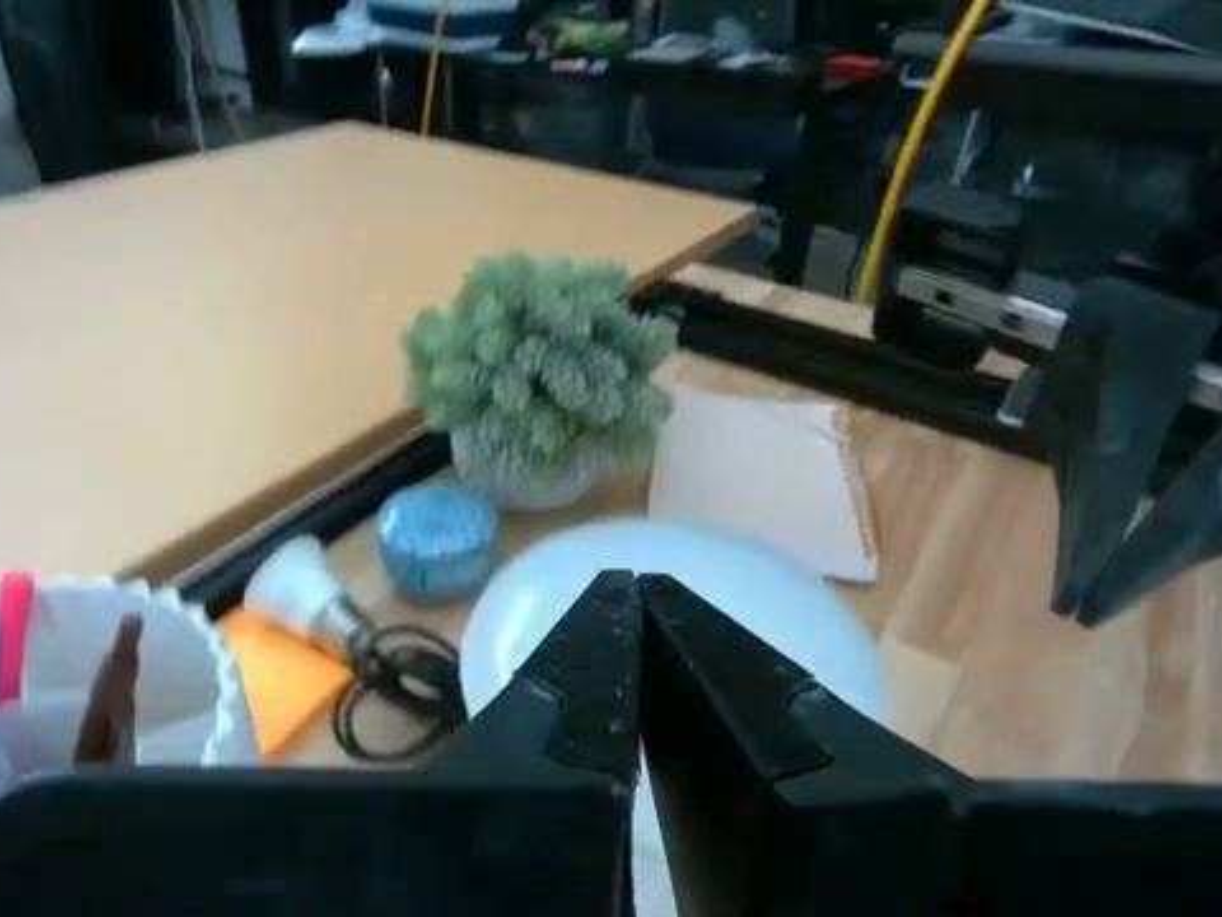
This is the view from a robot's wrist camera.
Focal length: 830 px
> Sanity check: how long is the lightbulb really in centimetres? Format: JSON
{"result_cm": 5.4}
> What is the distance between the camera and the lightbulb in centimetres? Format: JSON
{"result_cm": 38.0}
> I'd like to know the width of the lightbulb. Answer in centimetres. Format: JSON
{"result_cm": 3.3}
